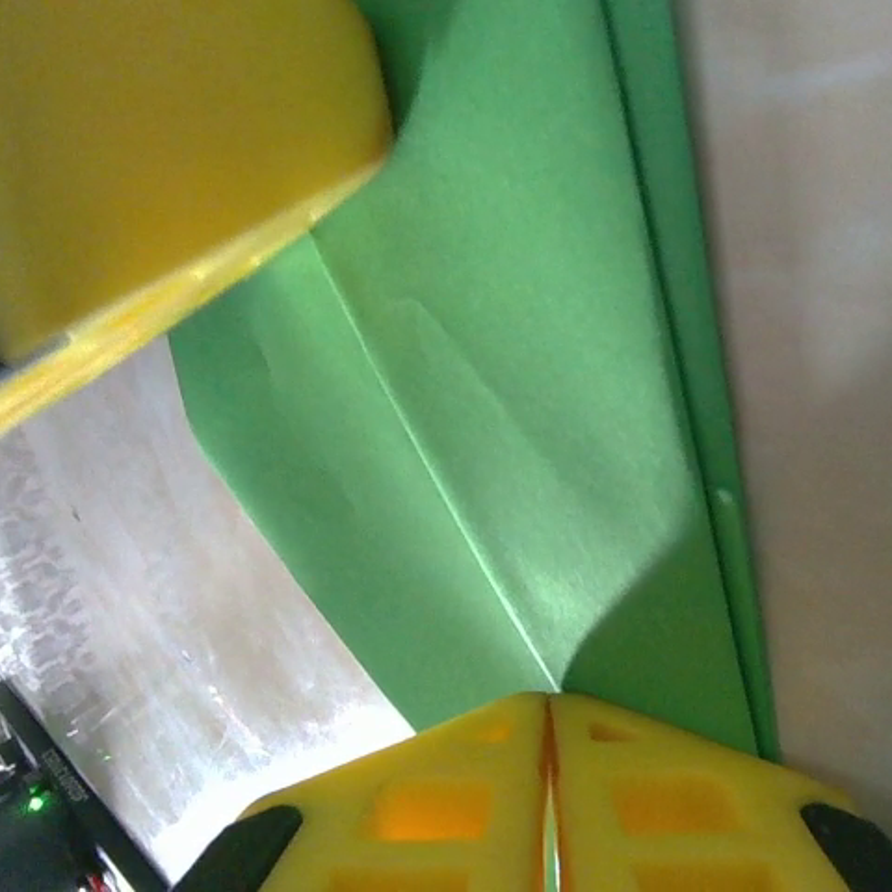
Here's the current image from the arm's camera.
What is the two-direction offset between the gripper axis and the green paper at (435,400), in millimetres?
15 mm to the left, then 40 mm up.
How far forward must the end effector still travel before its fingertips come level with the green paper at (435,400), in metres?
0.013 m.
